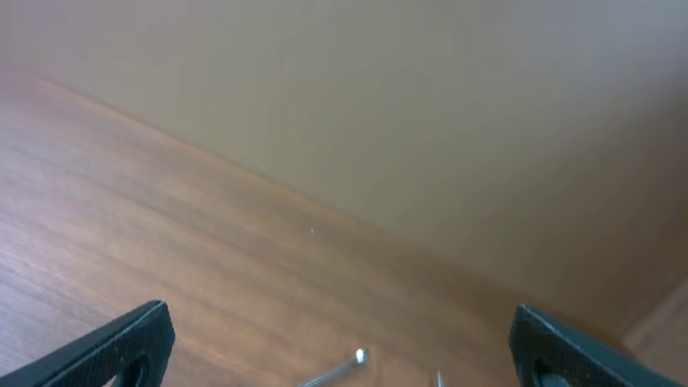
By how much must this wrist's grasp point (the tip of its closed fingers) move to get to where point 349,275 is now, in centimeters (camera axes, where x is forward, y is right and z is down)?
(38.5, 1.3, 8.0)

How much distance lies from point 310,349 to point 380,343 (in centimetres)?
8.8

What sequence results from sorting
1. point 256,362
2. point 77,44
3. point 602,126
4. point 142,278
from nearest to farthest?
point 256,362 < point 142,278 < point 602,126 < point 77,44

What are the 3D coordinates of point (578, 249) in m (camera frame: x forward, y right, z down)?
(0.614, 0.423, 0.102)

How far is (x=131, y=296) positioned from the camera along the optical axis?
0.31m

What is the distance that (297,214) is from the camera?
1.885 feet

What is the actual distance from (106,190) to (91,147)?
0.382 feet

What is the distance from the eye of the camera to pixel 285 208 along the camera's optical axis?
57.6 cm

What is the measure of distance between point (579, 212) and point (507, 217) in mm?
117

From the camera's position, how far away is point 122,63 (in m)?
0.62

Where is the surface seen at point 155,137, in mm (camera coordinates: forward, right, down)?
(614, -328, -98)

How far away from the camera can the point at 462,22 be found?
0.52 metres

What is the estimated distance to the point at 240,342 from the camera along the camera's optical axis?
0.32 m

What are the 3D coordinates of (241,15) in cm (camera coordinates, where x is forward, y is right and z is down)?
(56.3, -16.2, -28.7)

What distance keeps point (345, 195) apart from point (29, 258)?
444 millimetres

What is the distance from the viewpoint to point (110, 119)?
0.60 m

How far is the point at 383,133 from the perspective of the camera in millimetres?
595

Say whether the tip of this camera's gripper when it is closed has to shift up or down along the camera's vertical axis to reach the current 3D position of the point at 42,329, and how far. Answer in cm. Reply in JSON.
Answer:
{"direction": "down", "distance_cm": 6.6}

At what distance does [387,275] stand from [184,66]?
0.49m

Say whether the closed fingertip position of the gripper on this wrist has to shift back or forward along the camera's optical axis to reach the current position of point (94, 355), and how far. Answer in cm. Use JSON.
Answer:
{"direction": "back", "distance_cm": 2.9}

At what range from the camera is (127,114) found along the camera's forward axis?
645 mm

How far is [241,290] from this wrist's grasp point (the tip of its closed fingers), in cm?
30.4

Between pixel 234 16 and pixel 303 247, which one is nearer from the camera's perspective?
pixel 303 247

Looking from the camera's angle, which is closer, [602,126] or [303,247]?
[303,247]

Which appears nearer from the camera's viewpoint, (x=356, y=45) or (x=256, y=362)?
(x=256, y=362)

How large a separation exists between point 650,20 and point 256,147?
62.9 centimetres

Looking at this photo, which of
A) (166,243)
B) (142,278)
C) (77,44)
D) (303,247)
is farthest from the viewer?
(77,44)
